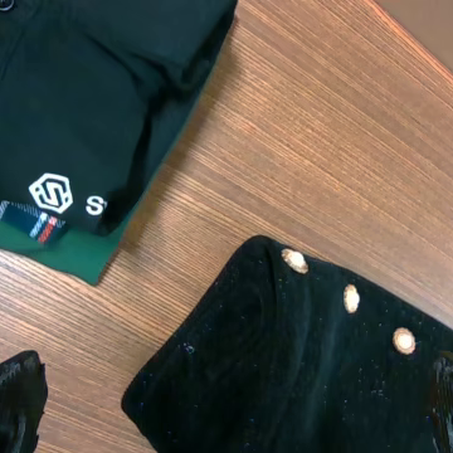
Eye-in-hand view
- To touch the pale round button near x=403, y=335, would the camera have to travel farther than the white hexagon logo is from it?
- Yes.
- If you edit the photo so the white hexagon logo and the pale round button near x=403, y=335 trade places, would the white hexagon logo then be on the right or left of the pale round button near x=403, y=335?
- Right.
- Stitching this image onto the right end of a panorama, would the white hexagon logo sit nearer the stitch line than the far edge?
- Yes.
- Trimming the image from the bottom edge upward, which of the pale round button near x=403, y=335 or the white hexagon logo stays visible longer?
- The white hexagon logo.
